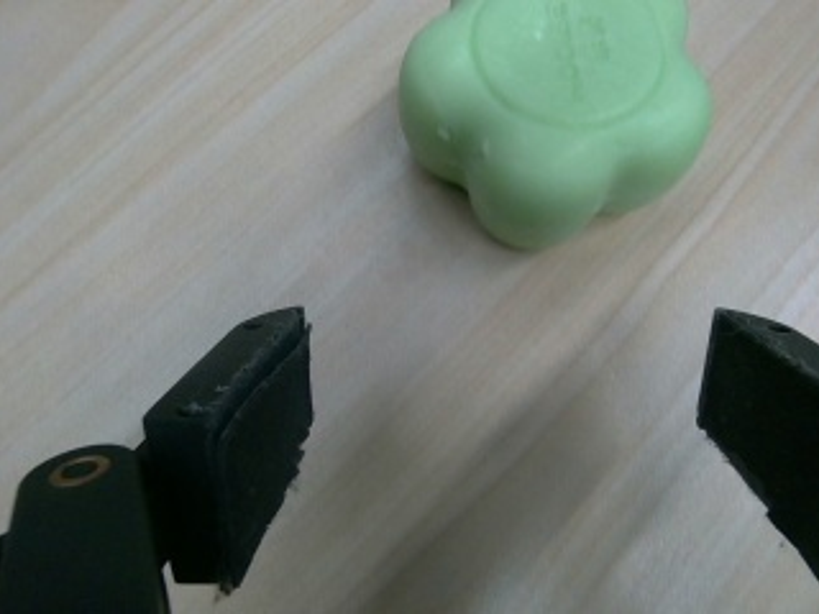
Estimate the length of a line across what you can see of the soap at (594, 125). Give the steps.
Physical size ≈ 6.2 cm
Endpoints: (403, 125), (707, 125)
Size in pixels = 707 − 403 = 304 px
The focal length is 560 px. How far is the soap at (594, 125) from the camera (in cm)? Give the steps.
Distance = focal length × physical size / size in pixels = 560 × 6.2 / 304 = 11.4 cm
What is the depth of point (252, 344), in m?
0.079
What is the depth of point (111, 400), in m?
0.124
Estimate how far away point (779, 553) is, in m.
0.121
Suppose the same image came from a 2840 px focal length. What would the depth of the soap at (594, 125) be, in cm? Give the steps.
Distance = focal length × physical size / size in pixels = 2840 × 6.2 / 304 = 57.9 cm
